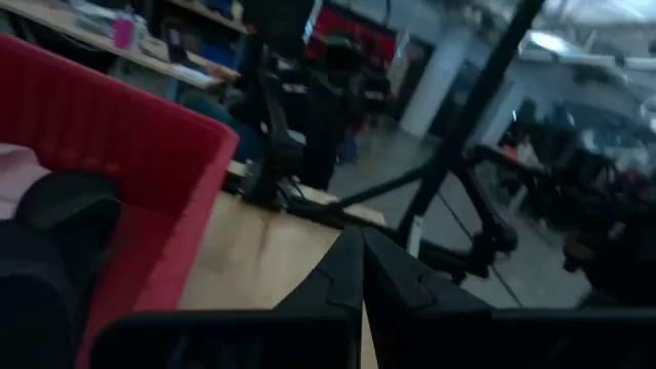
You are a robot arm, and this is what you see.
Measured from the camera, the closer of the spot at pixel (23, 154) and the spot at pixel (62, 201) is the spot at pixel (62, 201).
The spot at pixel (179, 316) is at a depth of 3.7 cm.
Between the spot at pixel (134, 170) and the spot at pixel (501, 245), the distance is 84.7 cm.
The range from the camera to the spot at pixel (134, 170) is 56.2 cm.
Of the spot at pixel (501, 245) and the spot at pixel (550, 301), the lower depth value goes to the spot at pixel (501, 245).
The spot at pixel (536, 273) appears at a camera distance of 344.7 cm.
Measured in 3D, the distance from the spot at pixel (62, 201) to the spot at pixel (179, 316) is 51.0 cm.
